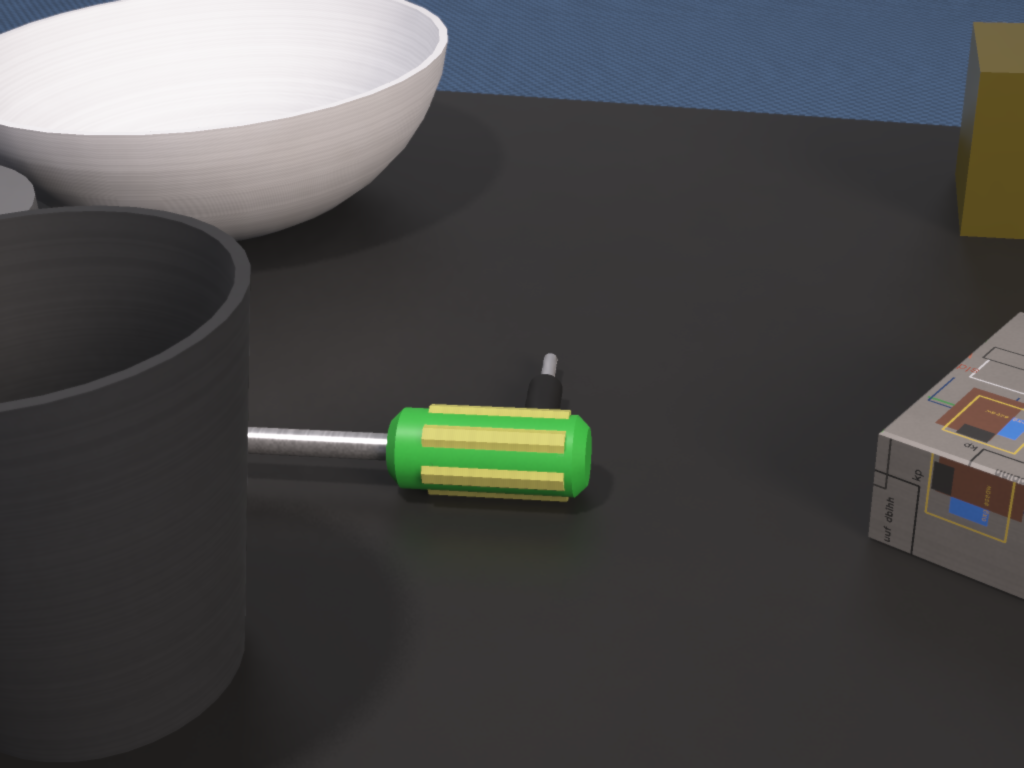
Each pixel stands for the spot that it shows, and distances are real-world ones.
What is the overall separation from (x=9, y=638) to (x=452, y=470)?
0.403 feet

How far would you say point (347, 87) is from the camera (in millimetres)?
588

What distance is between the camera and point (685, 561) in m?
0.341

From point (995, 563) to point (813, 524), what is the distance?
0.046m

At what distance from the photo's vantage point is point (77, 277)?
316 mm

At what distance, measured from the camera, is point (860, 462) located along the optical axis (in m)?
0.375

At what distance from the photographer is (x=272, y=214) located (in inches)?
19.16

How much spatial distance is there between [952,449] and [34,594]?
0.199m

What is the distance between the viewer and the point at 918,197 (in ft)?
1.727

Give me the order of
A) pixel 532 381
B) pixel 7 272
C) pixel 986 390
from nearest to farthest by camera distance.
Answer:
pixel 7 272
pixel 986 390
pixel 532 381

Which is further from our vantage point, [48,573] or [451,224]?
[451,224]

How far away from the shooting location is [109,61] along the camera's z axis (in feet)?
1.925

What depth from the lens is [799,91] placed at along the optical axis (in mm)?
2541

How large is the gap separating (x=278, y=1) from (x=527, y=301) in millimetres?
215

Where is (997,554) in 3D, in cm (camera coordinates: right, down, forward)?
(11.0, 3.9, 32.2)

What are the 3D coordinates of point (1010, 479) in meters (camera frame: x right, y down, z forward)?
(0.110, 0.021, 0.312)

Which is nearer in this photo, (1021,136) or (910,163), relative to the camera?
(1021,136)
